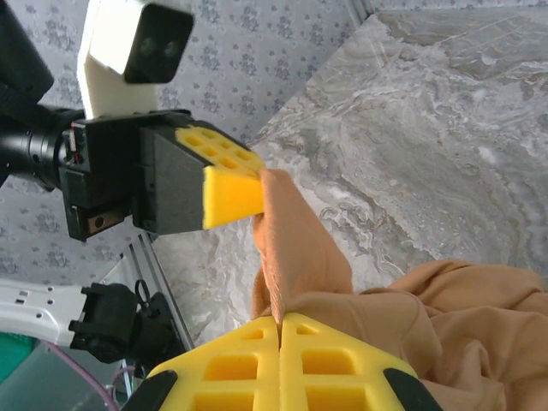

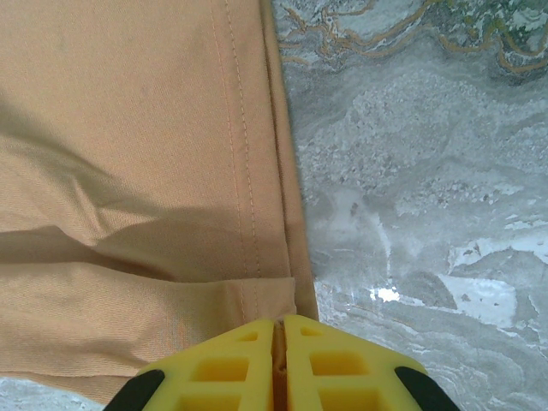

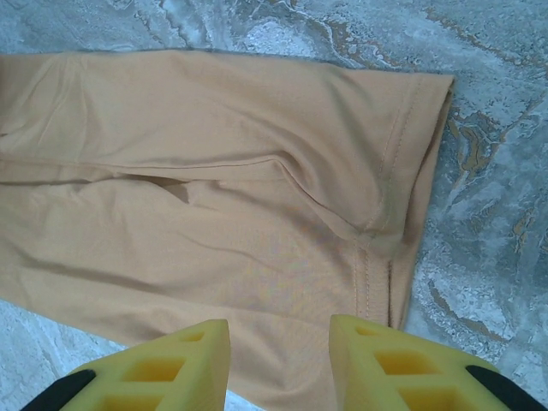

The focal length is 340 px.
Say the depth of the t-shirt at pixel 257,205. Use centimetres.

From the viewpoint of this photo, the t-shirt at pixel 257,205 is 20.3 centimetres away.

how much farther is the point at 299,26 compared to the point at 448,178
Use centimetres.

The point at 299,26 is more remote from the camera than the point at 448,178 by 4.3 centimetres.

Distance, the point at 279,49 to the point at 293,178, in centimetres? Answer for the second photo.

The real-world distance between the point at 279,49 and the point at 293,178 is approximately 4.7 centimetres.

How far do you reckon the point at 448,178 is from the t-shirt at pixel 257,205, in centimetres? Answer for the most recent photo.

The distance separating the point at 448,178 and the t-shirt at pixel 257,205 is roughly 10.5 centimetres.

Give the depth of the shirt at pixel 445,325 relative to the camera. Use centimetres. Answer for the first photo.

The camera is separated from the shirt at pixel 445,325 by 26.1 centimetres.

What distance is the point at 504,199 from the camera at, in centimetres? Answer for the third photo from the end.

The point at 504,199 lies at roughly 36.0 centimetres from the camera.

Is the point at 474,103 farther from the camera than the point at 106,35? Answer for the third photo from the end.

Yes.

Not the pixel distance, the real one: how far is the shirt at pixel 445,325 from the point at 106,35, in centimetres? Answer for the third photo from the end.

Measured point to point, the shirt at pixel 445,325 and the point at 106,35 are 29.6 centimetres apart.

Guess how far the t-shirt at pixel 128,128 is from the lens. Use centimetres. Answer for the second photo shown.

Looking through the camera, the t-shirt at pixel 128,128 is about 12.7 centimetres away.

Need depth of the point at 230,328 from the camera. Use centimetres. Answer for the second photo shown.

The camera sees the point at 230,328 at a depth of 13.0 centimetres.

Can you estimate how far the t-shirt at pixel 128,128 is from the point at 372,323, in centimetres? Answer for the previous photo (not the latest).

Going straight from the point at 372,323 to the t-shirt at pixel 128,128 covers 12.7 centimetres.

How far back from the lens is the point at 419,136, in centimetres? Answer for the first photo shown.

The camera is separated from the point at 419,136 by 47.5 centimetres.

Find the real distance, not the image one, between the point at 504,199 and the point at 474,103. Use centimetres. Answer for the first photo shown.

Going straight from the point at 504,199 to the point at 474,103 covers 16.3 centimetres.

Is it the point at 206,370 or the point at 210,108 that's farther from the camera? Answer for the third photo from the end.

Of the point at 206,370 and the point at 210,108, the more distant from the viewpoint is the point at 210,108.

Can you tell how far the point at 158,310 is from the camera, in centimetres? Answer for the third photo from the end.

The range from the camera to the point at 158,310 is 56.3 centimetres.

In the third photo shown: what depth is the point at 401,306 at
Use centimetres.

Along the camera's viewing axis, the point at 401,306 is 16.5 centimetres out.

